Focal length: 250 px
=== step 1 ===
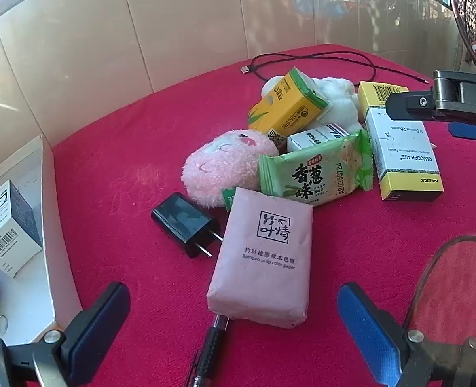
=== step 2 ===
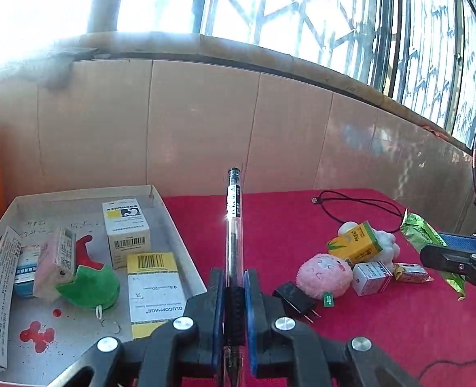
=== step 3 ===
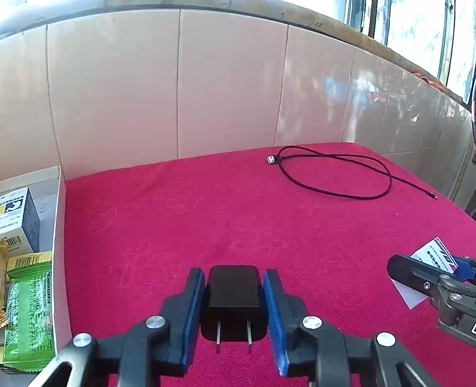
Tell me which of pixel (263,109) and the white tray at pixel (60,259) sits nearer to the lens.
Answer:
white tray at pixel (60,259)
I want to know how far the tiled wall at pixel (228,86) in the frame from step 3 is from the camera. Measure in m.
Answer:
0.391
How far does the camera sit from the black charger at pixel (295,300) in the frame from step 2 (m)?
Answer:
0.245
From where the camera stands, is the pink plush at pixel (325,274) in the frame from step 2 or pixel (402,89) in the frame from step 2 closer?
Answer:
pink plush at pixel (325,274) in the frame from step 2
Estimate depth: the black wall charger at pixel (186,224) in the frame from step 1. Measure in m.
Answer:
0.160
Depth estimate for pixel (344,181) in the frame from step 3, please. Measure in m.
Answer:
0.396
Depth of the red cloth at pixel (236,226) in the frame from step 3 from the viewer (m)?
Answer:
0.277
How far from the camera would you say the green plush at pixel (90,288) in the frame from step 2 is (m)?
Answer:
0.183
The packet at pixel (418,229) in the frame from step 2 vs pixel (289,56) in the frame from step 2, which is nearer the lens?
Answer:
packet at pixel (418,229) in the frame from step 2
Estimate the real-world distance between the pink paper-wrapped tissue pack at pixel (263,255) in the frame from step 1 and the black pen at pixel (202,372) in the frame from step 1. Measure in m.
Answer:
0.072
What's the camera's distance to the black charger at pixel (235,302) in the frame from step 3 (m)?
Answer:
0.098
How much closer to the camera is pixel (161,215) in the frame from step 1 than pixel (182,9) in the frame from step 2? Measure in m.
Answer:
0.303
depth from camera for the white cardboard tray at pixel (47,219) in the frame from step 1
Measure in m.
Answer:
0.165
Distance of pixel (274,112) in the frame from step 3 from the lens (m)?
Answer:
0.457
